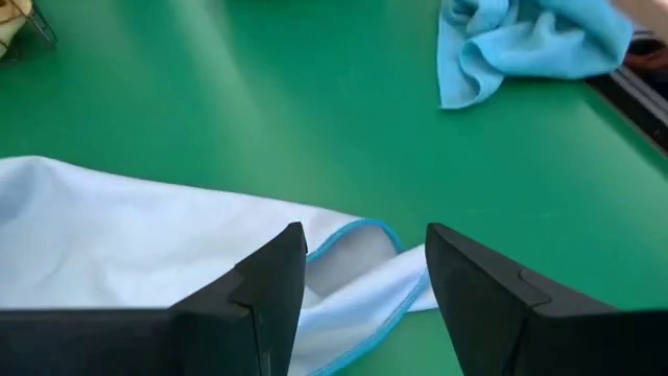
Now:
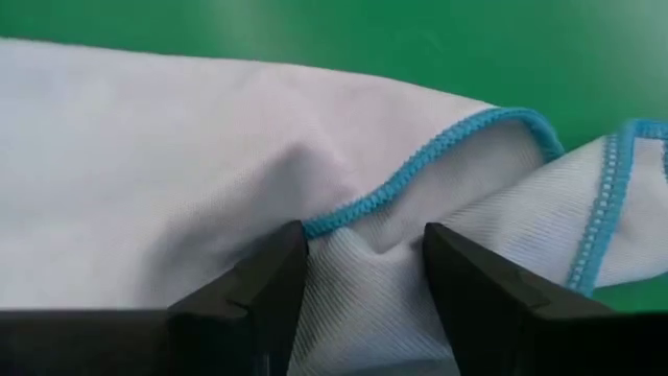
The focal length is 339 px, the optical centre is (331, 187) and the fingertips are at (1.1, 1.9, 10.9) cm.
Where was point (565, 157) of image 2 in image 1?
[406, 251]
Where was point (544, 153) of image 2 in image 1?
[398, 248]
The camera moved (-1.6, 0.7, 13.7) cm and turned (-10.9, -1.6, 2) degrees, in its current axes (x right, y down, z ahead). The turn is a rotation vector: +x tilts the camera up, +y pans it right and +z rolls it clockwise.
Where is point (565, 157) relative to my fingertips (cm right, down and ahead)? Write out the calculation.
In image 1: (406, 251)
Lens distortion: small
With the camera's turn undone = (406, 251) rotated by (10.9, 1.6, -2) degrees = (416, 183)
Parallax in x = 416 - 565 = -149 px
Pixels from centre = 416 - 331 = 85 px
Depth = (focal length × move right - pixels from centre × move ahead) / parallax = (339 × (-1.6) - 85 × 13.7) / (-149) = (-542.4 - 1164.5) / (-149) = -1706.9 / (-149) = 11.5 cm
Right of the camera = (x - centre x) × depth / focal length = (565 - 331) × 11.5 / 339 = 7.9 cm
Down from the camera = (y - centre y) × depth / focal length = (157 - 187) × 11.5 / 339 = -1.0 cm
From the fingertips = (right, down, depth) - fingertips = (7.9, -1.0, 11.5) - (1.1, 1.9, 10.9) = (6.8, -2.9, 0.6) cm
Is that point where the fingertips would close? no
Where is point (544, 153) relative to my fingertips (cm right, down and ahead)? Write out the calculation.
In image 1: (398, 248)
Lens distortion: small
With the camera's turn undone = (398, 248) rotated by (10.9, 1.6, -2) degrees = (408, 181)
Parallax in x = 408 - 544 = -136 px
Pixels from centre = 408 - 331 = 77 px
Depth = (focal length × move right - pixels from centre × move ahead) / parallax = (339 × (-1.6) - 77 × 13.7) / (-136) = (-542.4 - 1054.9) / (-136) = -1597.3 / (-136) = 11.7 cm
Right of the camera = (x - centre x) × depth / focal length = (544 - 331) × 11.7 / 339 = 7.4 cm
Down from the camera = (y - centre y) × depth / focal length = (153 - 187) × 11.7 / 339 = -1.2 cm
From the fingertips = (right, down, depth) - fingertips = (7.4, -1.2, 11.7) - (1.1, 1.9, 10.9) = (6.3, -3.1, 0.8) cm
Is that point where the fingertips would close? no
